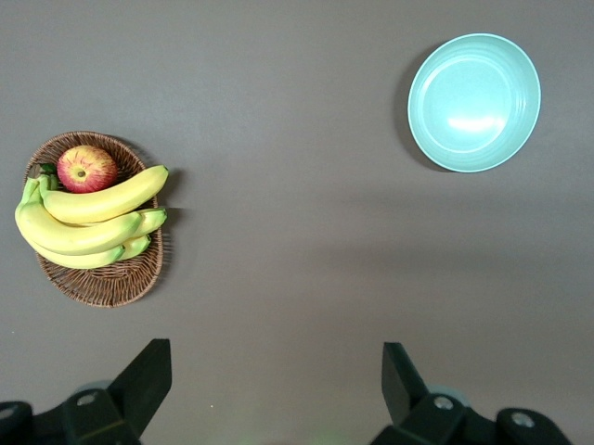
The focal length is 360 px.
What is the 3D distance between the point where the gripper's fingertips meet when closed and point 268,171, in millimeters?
437

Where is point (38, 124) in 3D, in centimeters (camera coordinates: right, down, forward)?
(-40.6, -15.9, 55.4)

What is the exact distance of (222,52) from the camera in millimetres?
536

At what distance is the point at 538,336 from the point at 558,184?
0.878 ft

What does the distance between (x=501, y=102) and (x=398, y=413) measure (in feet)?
1.87

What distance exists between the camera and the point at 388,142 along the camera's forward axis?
565mm

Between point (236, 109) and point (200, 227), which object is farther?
point (200, 227)

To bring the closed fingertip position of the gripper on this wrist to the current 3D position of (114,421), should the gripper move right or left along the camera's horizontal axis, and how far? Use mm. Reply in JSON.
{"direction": "left", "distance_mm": 36}

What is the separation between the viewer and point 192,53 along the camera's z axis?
0.54 m

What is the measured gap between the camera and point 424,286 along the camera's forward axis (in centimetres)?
61.3

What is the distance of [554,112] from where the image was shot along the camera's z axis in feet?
1.83

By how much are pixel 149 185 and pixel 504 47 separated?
549mm

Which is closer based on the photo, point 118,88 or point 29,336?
point 118,88

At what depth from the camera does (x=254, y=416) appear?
66.2cm

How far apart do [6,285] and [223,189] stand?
40.9cm

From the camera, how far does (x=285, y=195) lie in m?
0.58

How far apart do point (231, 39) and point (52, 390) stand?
68.4cm

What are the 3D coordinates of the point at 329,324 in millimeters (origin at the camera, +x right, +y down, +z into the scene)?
(52, 170, 626)

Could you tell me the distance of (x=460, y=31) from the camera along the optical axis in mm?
533

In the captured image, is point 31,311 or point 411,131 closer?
point 411,131

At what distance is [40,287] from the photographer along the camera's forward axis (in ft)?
2.00

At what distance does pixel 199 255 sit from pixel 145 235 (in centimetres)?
9.3

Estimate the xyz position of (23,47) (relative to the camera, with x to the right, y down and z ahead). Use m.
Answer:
(-0.411, -0.266, 0.532)

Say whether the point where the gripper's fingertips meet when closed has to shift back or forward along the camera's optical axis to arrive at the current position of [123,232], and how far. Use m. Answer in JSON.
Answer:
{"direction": "forward", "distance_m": 0.332}

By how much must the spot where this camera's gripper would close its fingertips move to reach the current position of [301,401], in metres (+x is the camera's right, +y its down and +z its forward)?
(0.013, 0.260, 0.492)
